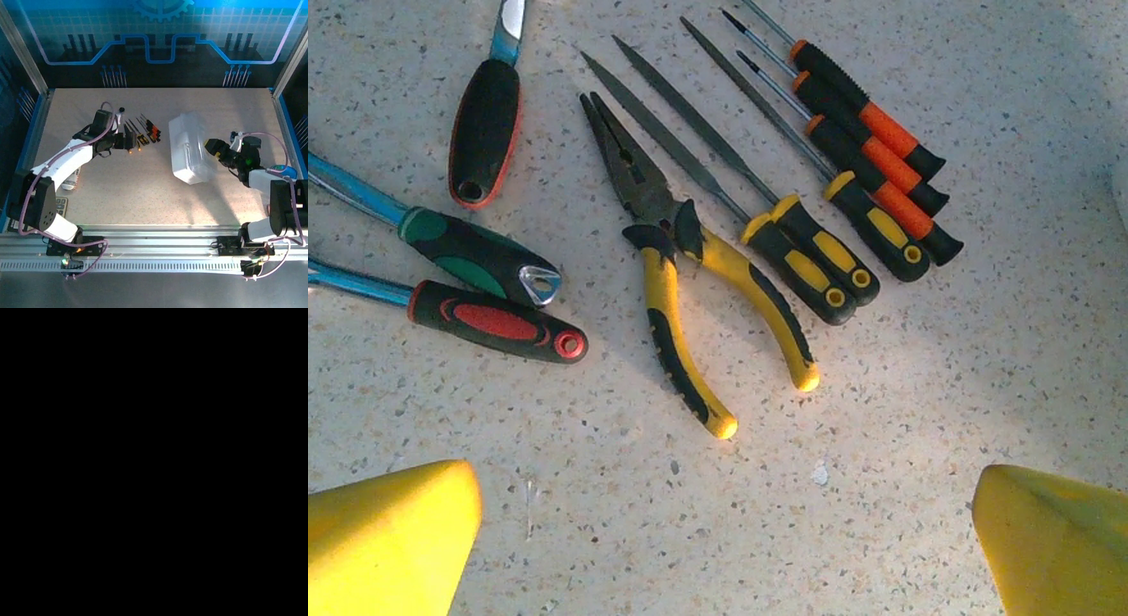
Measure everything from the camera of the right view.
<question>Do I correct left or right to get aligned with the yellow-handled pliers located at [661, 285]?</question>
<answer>Left</answer>
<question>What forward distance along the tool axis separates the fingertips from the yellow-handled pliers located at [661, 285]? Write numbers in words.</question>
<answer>Five inches</answer>
